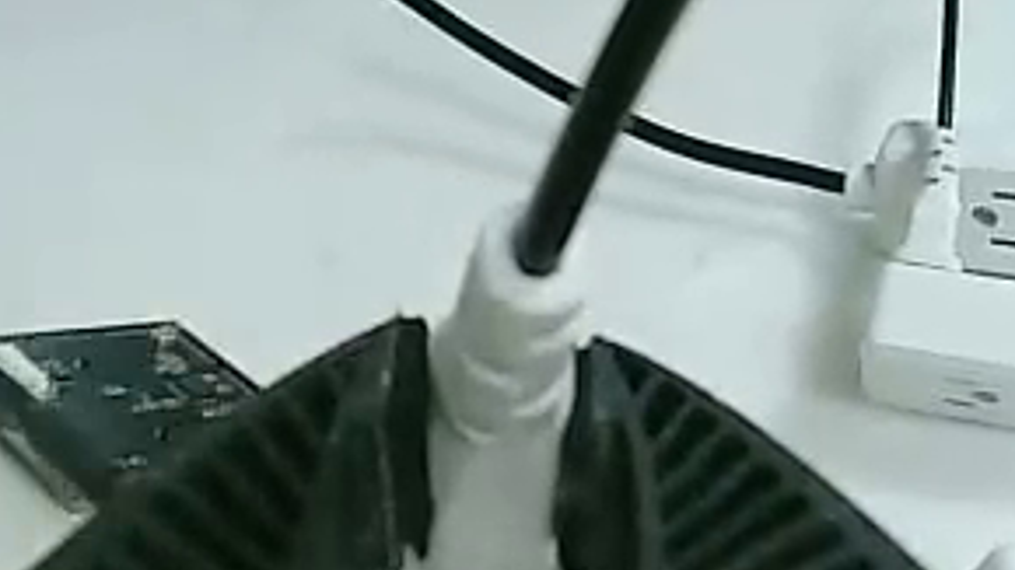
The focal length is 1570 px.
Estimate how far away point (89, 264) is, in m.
0.38
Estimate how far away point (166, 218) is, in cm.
39.4
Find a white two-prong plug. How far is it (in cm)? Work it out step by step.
Pixel: (505, 309)
Edge pixels: (433, 414), (570, 418)
Size in pixels = sqrt((570 - 433)^2 + (418 - 414)^2) = 137 px
True size ≈ 1.1 cm
Distance from the camera = focal length * true size / size in pixels = 1570 * 1.1 / 137 = 12.6 cm
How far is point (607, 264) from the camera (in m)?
0.36
